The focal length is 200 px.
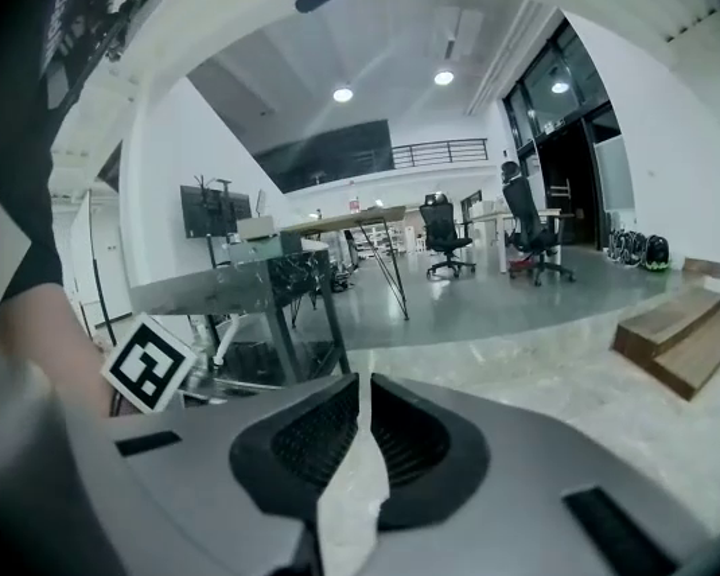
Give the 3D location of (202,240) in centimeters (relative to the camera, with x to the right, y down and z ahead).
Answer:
(-206.5, -59.5, 224.0)

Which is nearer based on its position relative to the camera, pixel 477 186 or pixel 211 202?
pixel 211 202

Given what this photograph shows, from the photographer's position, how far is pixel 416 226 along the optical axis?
685.5cm

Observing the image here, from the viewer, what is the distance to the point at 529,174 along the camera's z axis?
4360 mm

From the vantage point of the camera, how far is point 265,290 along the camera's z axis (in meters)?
0.537

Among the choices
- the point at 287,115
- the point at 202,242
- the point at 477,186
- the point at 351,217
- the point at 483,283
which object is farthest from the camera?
the point at 477,186

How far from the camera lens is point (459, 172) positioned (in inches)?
229.99

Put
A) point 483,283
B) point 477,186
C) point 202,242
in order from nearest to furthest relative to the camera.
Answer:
point 483,283 < point 202,242 < point 477,186

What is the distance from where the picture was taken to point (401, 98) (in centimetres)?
506.1

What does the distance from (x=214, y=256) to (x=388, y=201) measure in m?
5.955

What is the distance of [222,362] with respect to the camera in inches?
36.45

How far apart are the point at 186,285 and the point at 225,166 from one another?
321.4 cm

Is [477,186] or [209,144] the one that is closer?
[209,144]

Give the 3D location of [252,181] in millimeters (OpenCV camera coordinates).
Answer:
(-2079, -2015, 3329)

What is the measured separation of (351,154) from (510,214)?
6068 mm

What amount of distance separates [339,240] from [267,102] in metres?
5.674

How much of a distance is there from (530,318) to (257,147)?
31.366 ft

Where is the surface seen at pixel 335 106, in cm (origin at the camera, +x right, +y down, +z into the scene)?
(-86.3, -599.2, 527.6)

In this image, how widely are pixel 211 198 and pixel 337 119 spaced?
6.095 meters

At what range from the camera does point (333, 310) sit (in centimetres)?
104.0

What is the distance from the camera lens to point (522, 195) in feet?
4.894

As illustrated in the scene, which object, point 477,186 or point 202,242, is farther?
point 477,186

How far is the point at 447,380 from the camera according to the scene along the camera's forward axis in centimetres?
104.2
